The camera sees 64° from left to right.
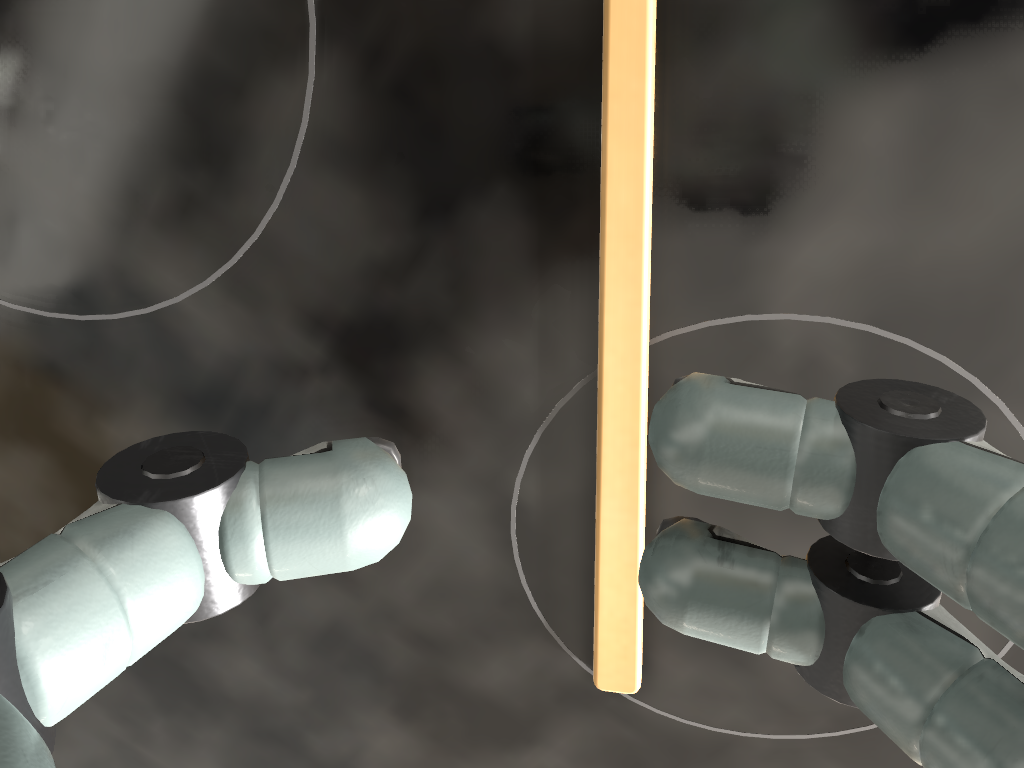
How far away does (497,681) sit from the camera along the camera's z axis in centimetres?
29.3

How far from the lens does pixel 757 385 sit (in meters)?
0.100

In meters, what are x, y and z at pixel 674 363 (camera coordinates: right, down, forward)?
(0.045, -0.006, 0.224)

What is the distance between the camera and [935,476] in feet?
0.276

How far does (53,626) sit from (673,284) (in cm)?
16.7

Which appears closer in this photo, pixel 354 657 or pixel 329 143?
pixel 329 143

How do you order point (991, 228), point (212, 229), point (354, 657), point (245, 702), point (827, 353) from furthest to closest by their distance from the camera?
point (245, 702), point (354, 657), point (212, 229), point (827, 353), point (991, 228)

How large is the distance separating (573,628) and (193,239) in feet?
0.568

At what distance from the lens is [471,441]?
0.249 m

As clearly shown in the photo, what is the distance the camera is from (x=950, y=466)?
0.083 metres

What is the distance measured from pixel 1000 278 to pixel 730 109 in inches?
3.05

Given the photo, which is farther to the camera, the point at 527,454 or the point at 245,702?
the point at 245,702

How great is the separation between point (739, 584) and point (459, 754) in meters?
0.246

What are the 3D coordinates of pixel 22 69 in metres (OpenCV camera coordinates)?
(-0.136, -0.087, 0.225)

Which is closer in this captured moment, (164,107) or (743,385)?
(743,385)

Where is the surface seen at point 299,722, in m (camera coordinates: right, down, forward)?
(-0.085, 0.136, 0.327)

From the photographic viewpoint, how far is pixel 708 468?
98 millimetres

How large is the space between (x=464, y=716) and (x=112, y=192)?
8.54 inches

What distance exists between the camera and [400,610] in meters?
0.287

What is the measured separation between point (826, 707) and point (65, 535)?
0.824 feet

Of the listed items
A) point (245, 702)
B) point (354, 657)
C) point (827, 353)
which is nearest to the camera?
point (827, 353)

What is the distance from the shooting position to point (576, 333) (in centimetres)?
22.6

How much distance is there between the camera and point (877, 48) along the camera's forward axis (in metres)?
0.181
